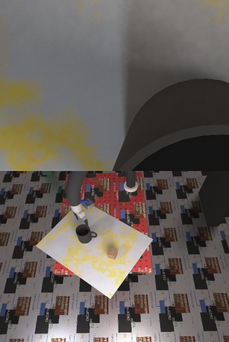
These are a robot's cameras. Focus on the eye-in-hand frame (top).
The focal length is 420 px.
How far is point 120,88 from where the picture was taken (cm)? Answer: 20.1 cm
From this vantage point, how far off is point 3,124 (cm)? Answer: 21.3 cm
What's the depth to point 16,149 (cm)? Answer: 21.5 cm
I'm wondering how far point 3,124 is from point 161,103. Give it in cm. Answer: 8.5 cm
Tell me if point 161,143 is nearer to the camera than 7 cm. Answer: no
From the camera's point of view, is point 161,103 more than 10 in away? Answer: no
